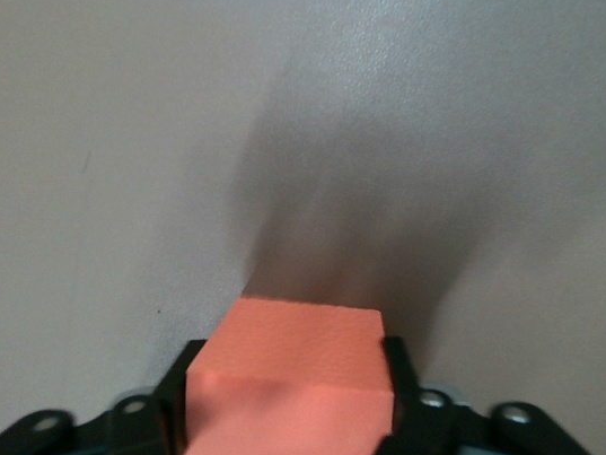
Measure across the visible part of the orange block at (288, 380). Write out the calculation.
Physical size ≈ 5.8 cm
Edges: (186, 380), (389, 380)
Size in the image = 389 − 186 = 203 px
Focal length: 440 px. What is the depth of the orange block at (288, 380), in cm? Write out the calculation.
Depth = focal length × physical size ÷ size in the image = 440 × 5.8 ÷ 203 = 12.6 cm
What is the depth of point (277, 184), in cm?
17.4
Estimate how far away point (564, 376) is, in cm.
17.6
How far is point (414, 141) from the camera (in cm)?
16.7
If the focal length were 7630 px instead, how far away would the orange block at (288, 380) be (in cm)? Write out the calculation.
Depth = focal length × physical size ÷ size in the image = 7630 × 5.8 ÷ 203 = 218.0 cm
